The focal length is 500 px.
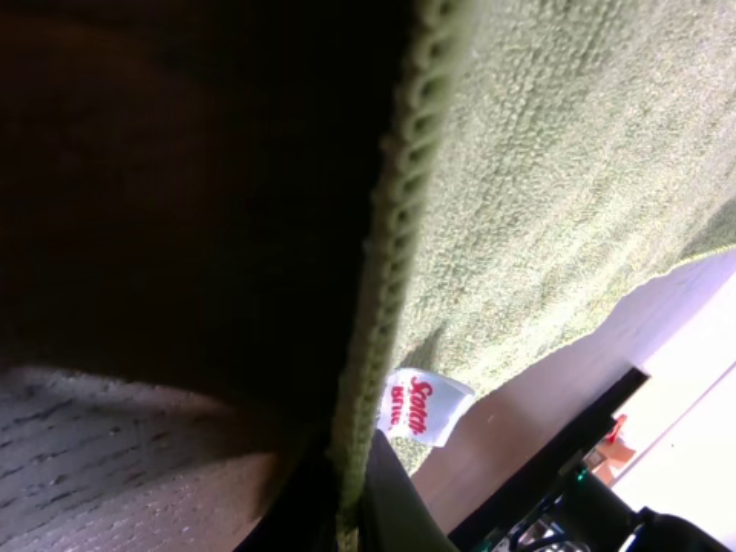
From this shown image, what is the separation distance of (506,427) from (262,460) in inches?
8.03

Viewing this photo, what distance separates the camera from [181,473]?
7.4cm

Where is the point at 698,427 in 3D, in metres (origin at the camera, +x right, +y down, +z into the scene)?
(2.216, 1.015, 3.414)

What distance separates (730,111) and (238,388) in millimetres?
168

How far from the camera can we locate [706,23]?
10.3 cm

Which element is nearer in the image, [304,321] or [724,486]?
[304,321]

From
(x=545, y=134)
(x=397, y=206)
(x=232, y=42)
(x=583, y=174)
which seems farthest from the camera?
(x=583, y=174)

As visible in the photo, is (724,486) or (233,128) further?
(724,486)

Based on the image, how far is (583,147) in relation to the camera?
100 millimetres

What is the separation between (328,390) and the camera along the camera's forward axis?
0.092 m

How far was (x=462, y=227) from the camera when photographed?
0.287ft

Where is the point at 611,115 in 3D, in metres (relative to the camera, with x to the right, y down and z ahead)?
(0.048, -0.032, 0.100)

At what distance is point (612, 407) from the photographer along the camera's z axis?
0.564 metres

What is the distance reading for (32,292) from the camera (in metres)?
0.041

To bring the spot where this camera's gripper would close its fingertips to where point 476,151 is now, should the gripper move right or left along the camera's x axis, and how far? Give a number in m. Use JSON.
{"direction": "right", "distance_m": 0.022}

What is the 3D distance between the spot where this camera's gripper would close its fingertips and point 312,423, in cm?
0.8

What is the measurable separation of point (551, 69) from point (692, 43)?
0.053m

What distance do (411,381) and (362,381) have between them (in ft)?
0.149

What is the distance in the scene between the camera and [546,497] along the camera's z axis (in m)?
0.455

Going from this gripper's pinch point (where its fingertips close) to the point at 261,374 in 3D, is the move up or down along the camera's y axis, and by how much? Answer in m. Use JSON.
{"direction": "up", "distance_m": 0.019}

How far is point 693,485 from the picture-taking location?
3.401m

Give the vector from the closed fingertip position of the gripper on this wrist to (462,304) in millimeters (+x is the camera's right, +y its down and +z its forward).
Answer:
(26, -28, 14)

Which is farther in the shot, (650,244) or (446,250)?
(650,244)

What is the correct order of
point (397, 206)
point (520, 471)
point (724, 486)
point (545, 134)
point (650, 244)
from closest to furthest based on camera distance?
point (397, 206)
point (545, 134)
point (650, 244)
point (520, 471)
point (724, 486)

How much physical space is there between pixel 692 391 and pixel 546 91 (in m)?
4.124

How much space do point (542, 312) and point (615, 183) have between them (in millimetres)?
43

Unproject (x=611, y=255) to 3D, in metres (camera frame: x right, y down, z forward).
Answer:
(0.078, -0.007, 0.163)
